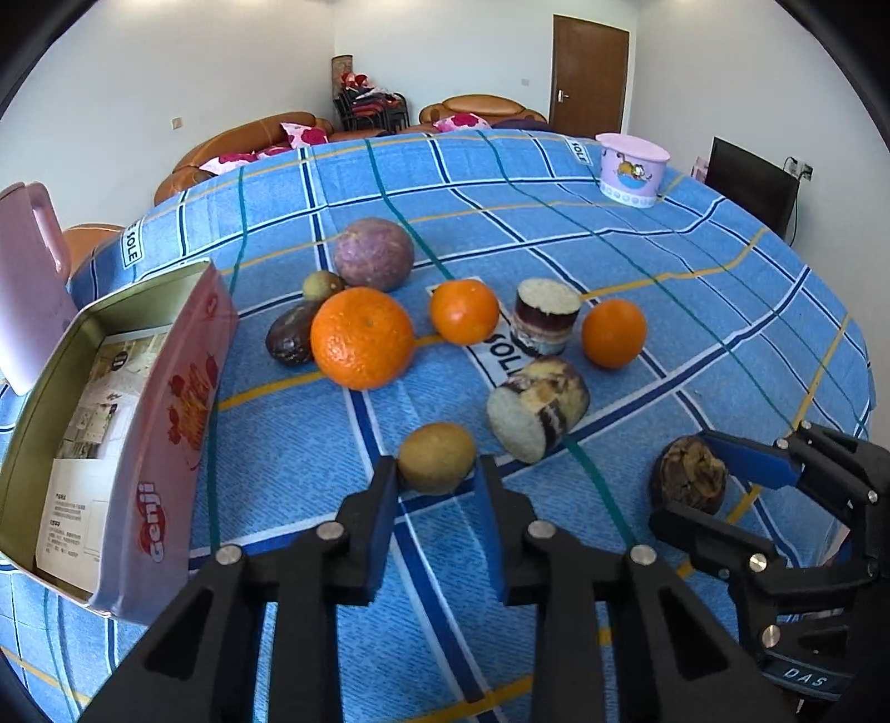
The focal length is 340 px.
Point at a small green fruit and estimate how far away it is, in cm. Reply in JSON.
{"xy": [321, 285], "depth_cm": 18.5}
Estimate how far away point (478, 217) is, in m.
0.290
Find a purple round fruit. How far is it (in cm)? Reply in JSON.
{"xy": [374, 254], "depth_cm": 18.0}
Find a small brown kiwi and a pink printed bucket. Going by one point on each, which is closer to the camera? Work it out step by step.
Small brown kiwi: pixel (437, 457), depth ≈ 11.2 cm
Pink printed bucket: pixel (634, 170), depth ≈ 31.5 cm
Depths: 11.2 < 31.5
Closer: small brown kiwi
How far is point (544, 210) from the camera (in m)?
0.307
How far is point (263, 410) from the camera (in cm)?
15.0
